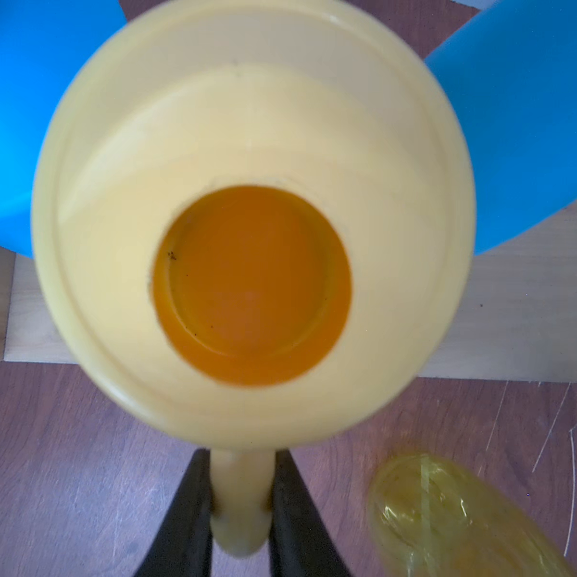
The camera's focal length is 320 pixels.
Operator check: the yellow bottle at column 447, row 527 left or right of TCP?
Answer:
Right
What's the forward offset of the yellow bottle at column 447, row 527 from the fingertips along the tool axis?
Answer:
82 millimeters
